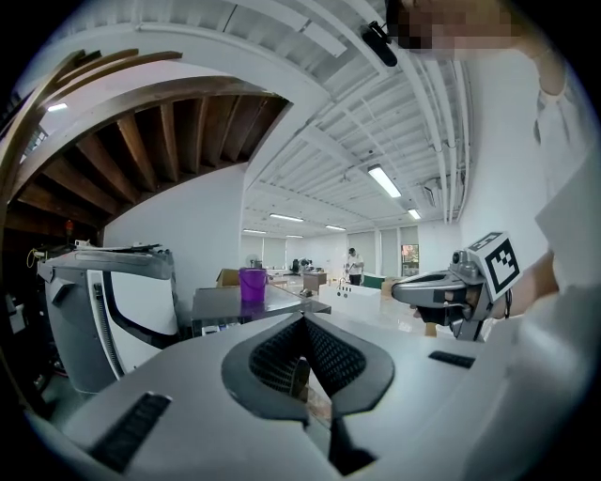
How far from the camera would you say the spot at pixel (388,285) is? Roughly 418 centimeters
Tell me the distance from the camera to the cup at (252,283). Roughly 74 centimeters
Which of the spot at pixel (275,230) and the spot at pixel (315,281) is at the front, depth-wise? The spot at pixel (315,281)
